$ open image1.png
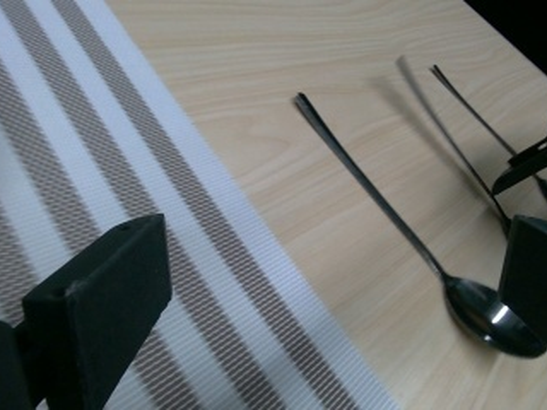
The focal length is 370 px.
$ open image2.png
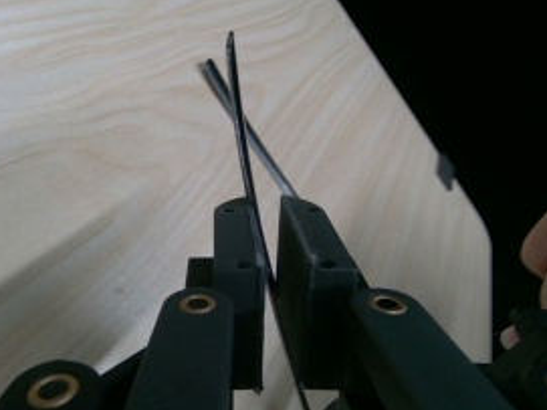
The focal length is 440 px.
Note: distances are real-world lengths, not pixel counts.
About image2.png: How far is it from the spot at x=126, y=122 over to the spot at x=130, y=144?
0.9 cm.

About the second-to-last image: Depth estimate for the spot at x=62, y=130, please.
15.7 cm.

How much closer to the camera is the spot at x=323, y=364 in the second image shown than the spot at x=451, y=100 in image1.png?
22.9 cm.

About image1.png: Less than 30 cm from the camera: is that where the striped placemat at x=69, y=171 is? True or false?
True.

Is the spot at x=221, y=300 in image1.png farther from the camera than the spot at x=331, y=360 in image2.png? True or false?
True.

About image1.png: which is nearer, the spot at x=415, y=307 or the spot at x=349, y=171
The spot at x=415, y=307.

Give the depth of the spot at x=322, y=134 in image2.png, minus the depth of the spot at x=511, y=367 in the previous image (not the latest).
9.0 cm.

